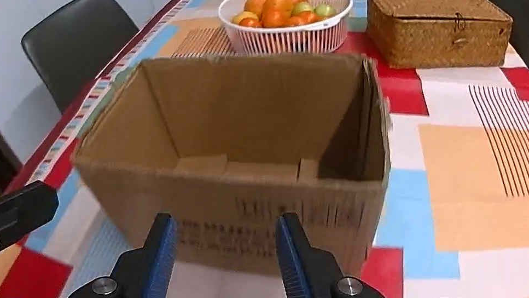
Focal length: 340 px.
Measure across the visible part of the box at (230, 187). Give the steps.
Actual size ≈ 19.6 cm
Opposite edges: (230, 57), (230, 269)
Size in pixels = 269 − 57 = 212 px
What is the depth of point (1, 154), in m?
1.037
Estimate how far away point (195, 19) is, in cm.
79.6
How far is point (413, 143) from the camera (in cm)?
37.5
